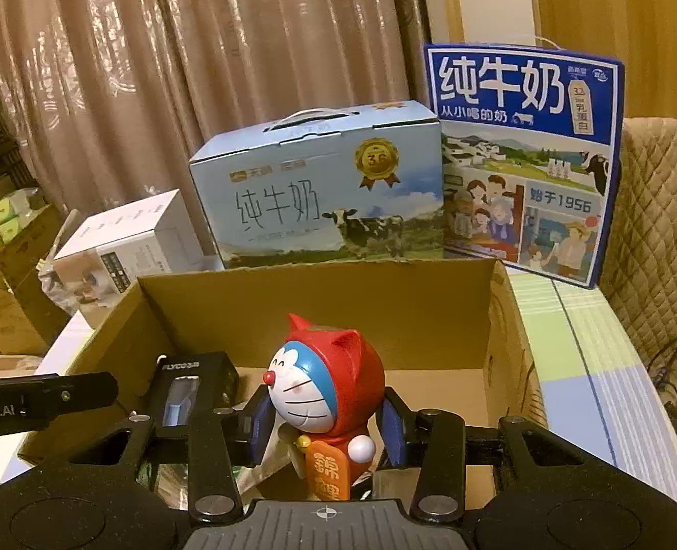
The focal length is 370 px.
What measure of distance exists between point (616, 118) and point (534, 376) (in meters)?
0.295

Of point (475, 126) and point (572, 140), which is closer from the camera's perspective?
point (572, 140)

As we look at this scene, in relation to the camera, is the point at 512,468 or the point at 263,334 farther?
the point at 263,334

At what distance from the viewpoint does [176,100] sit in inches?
45.63

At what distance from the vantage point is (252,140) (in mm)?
397

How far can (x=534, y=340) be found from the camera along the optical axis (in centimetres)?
36.2

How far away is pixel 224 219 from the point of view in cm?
42.1

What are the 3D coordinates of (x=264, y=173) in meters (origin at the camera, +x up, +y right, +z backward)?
(0.108, -0.078, -0.391)

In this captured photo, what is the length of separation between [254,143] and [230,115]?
1.025 m

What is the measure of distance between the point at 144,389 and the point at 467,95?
46.0 centimetres

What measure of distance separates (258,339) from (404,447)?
0.284 meters

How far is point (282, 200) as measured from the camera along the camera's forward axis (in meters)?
0.410

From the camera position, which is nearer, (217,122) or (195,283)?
(195,283)

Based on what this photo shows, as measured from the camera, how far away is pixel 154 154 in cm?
133.4

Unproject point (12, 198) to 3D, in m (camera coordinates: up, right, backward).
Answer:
(0.300, -1.142, -0.963)

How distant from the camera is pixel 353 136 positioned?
372 millimetres

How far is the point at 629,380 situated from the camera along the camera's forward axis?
11.44 inches

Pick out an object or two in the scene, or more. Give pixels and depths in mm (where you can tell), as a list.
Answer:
- quilted chair (672, 236)
- Doraemon figurine (321, 385): 113 mm
